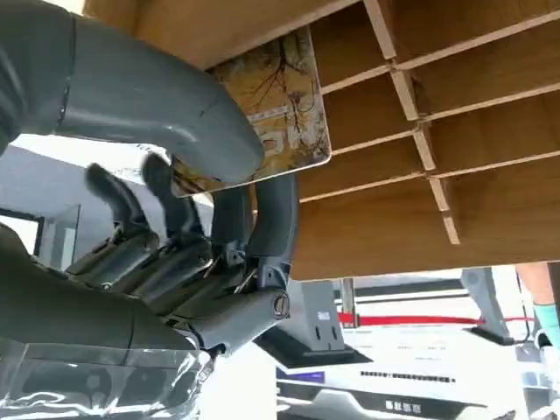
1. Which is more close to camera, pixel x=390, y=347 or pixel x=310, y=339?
Pixel x=310, y=339 is closer to the camera.
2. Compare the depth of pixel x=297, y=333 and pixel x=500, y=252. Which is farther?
Pixel x=297, y=333, it's more distant.
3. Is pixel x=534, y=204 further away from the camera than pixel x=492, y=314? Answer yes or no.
no
